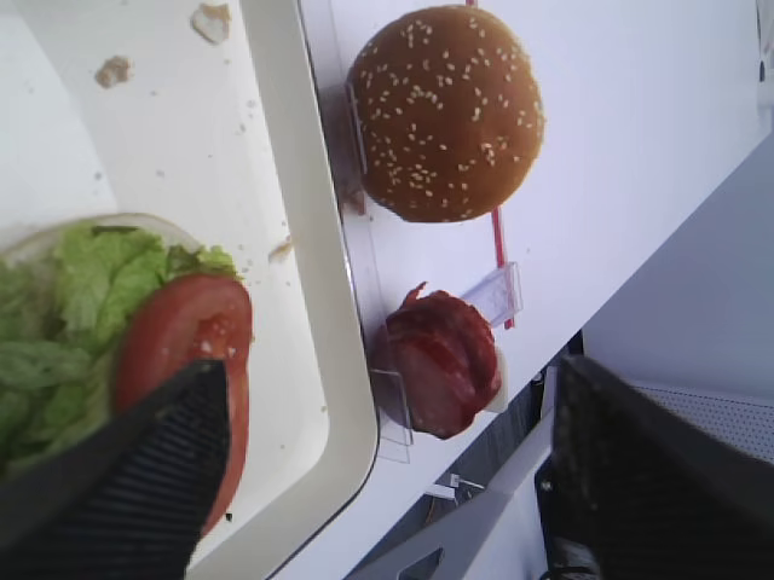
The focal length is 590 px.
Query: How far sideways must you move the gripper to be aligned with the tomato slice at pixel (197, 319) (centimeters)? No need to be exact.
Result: Left: 6 centimeters.
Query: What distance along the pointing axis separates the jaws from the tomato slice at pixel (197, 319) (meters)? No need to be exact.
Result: 0.07 meters.
